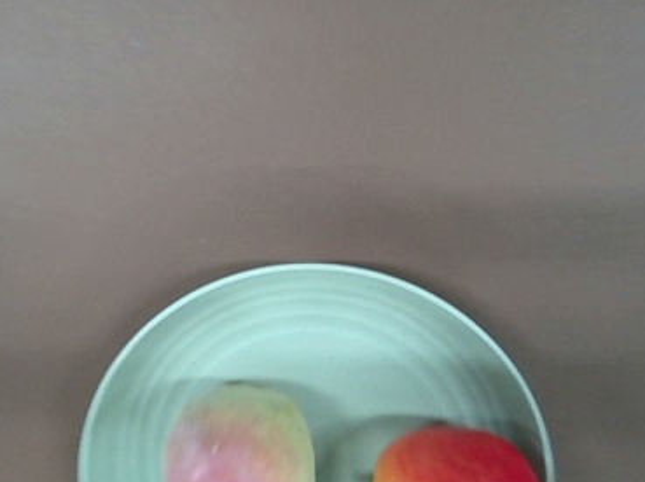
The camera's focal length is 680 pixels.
| lens-to-green plate at pixel column 203, row 369 distance | 32.5 centimetres |
| the spot at column 612, row 440 distance from viewpoint | 34.1 centimetres |
| the spot at column 425, row 322 camera depth | 31.8 centimetres |
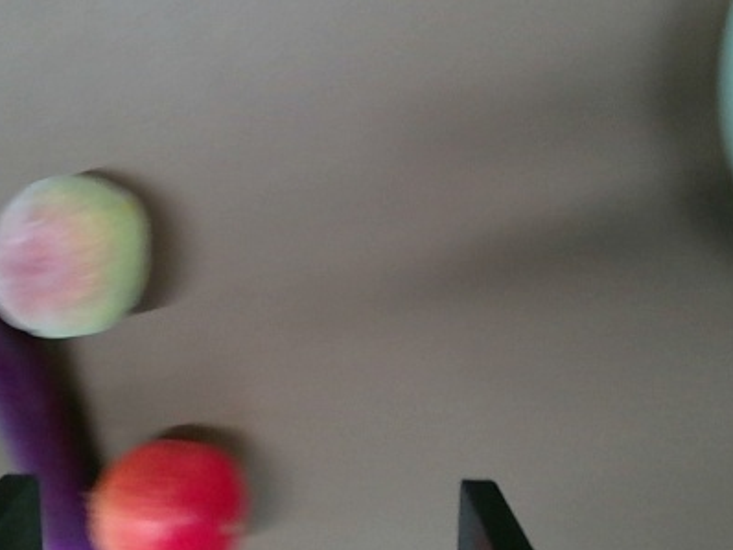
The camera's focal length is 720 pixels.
| lens-to-eggplant at pixel column 23, row 400 distance | 37.3 centimetres |
| the spot at column 428, row 59 distance from viewpoint | 32.9 centimetres |
| the spot at column 207, row 114 camera depth | 34.5 centimetres |
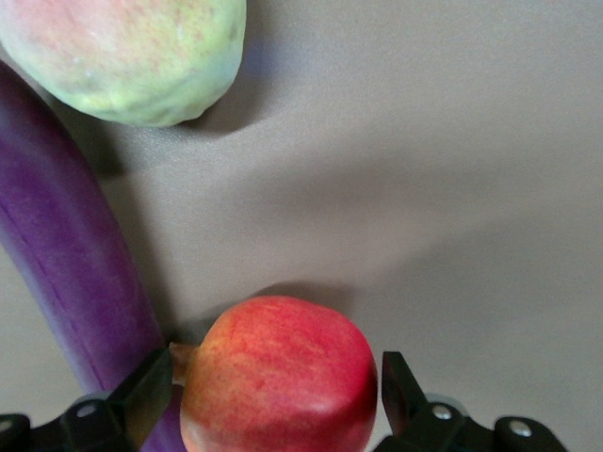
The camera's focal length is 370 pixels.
| lens-to-red fruit at pixel column 283, row 377 distance | 12.0 centimetres |
| the spot at column 101, row 141 distance from viewpoint | 16.1 centimetres |
| the spot at column 174, row 232 camera depth | 17.1 centimetres |
